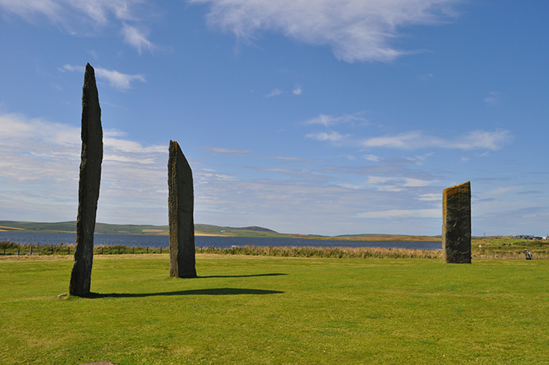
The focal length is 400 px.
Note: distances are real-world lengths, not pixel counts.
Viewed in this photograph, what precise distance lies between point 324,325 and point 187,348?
2.73 meters

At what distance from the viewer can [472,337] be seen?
677 cm

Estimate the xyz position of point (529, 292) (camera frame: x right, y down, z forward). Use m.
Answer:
(7.25, 3.12, 11.41)

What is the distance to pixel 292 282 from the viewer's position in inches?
577

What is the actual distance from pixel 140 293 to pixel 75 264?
210cm

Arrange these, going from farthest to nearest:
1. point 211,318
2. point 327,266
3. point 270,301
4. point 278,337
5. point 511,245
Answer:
point 511,245
point 327,266
point 270,301
point 211,318
point 278,337

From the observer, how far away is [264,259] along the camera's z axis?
32500mm

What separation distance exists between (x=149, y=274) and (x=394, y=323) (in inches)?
589

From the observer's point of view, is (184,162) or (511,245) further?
(511,245)

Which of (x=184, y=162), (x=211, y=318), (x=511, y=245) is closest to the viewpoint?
(x=211, y=318)

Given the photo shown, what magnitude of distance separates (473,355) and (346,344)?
1.83 meters

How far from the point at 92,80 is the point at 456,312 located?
465 inches

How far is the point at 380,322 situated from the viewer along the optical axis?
7914mm

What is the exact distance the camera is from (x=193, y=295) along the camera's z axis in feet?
38.4

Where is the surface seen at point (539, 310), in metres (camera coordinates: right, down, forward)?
(5.87, 2.83, 8.89)

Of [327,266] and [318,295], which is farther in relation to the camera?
[327,266]

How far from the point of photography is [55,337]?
23.5 ft

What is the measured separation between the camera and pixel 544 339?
656 centimetres

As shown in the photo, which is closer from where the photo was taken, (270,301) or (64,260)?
(270,301)

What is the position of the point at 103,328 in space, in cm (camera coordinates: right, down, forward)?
(-327, 279, 770)

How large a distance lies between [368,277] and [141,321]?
984 centimetres

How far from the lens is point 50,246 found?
43.7 m

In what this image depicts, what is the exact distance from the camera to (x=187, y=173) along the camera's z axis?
18812mm
